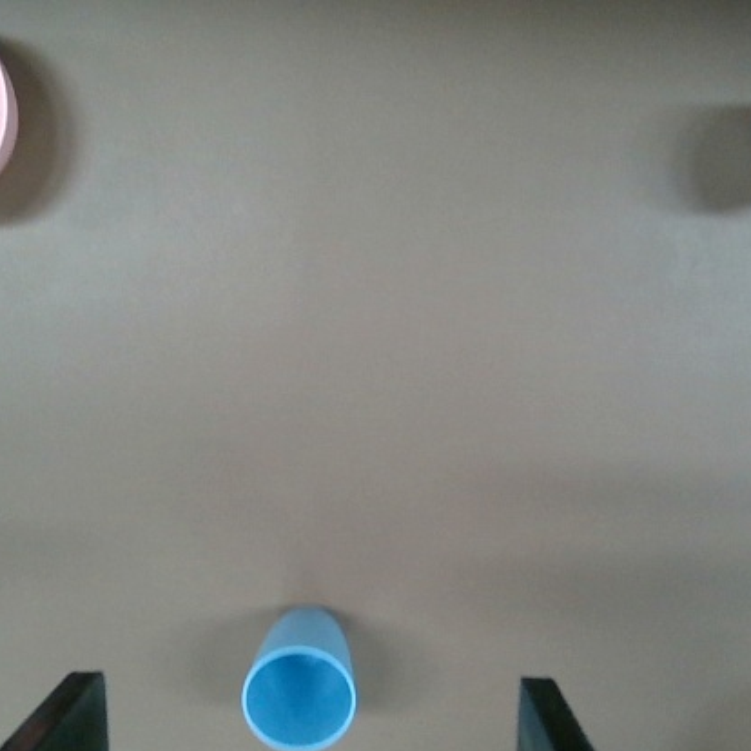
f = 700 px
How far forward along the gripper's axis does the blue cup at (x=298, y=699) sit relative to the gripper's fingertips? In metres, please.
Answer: Roughly 0.366 metres.
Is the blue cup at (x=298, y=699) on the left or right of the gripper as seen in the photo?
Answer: Left for the blue cup at (x=298, y=699).
